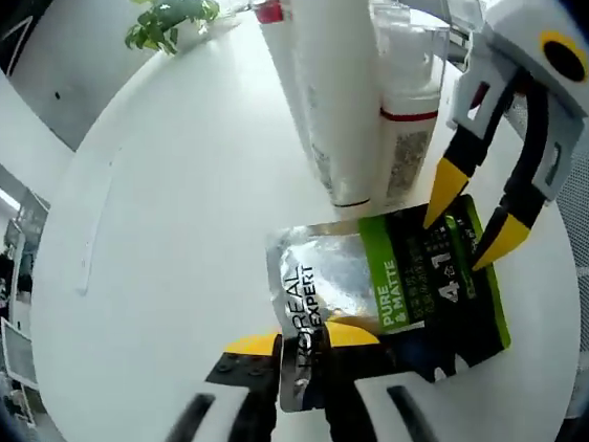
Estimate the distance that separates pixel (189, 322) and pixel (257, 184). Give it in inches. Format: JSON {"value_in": 4.8}
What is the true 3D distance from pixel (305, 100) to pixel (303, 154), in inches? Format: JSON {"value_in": 4.4}
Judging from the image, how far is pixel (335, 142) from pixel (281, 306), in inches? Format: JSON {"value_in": 4.0}
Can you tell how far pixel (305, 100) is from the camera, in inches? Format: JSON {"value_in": 2.8}
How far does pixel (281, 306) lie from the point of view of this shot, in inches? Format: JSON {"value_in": 5.2}
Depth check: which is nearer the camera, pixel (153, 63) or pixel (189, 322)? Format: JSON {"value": "pixel (189, 322)"}
